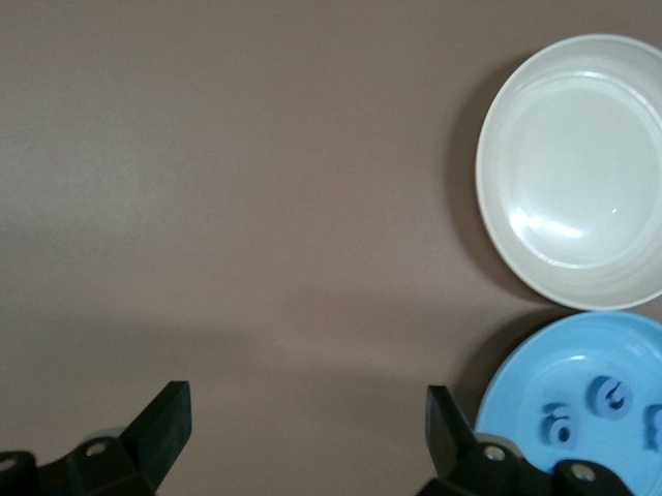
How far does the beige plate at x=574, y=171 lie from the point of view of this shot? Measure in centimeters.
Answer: The beige plate at x=574, y=171 sits about 30.4 centimeters away.
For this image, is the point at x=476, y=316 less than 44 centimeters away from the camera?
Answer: yes
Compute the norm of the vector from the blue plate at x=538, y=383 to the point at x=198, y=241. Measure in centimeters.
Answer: approx 27.0 centimeters
